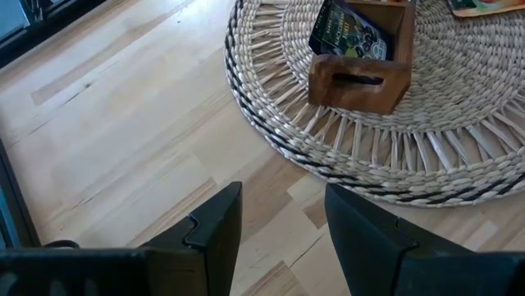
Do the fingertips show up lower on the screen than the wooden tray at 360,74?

Yes.

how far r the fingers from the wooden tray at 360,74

I estimate 14.6 cm.

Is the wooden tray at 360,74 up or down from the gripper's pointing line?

Move up.

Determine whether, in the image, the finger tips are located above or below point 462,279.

In the image, the finger tips are above point 462,279.

